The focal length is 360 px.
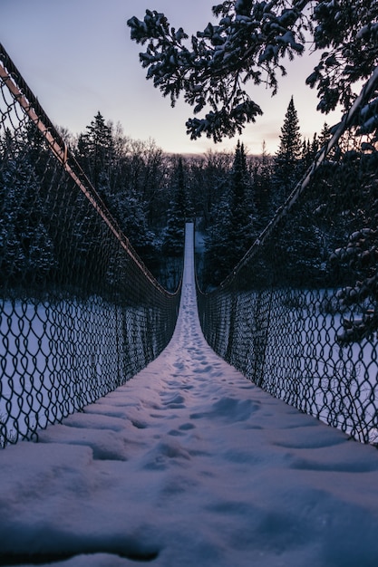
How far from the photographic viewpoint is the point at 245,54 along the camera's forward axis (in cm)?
334

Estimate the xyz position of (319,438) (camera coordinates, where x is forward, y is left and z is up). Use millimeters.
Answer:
(1589, -582, -693)

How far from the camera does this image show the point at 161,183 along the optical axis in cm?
4962

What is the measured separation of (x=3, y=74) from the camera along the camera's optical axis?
4.55 feet

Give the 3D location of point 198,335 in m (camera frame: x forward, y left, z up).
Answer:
(10.50, -0.29, -1.54)

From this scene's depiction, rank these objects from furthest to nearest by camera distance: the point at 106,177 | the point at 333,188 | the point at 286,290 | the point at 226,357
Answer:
the point at 106,177, the point at 226,357, the point at 286,290, the point at 333,188

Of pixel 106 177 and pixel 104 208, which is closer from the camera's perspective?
pixel 104 208

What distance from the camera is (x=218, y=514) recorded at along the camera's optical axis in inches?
38.8

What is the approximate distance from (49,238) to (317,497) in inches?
71.4

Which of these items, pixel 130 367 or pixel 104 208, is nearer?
pixel 104 208

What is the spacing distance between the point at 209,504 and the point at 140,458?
0.47m

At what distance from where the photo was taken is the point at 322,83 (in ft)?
11.7

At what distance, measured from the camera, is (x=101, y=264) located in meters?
2.97

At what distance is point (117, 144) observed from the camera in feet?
126

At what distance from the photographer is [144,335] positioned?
5.89 meters

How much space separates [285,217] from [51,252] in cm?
153

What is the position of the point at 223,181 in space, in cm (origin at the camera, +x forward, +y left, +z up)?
(4362, -421, 1248)

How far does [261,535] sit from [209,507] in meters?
0.17

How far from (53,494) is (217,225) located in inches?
1200

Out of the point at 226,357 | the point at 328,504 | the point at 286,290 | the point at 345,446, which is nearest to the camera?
the point at 328,504

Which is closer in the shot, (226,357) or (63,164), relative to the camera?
(63,164)

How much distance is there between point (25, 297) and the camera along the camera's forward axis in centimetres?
163

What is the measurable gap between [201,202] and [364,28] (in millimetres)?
47503
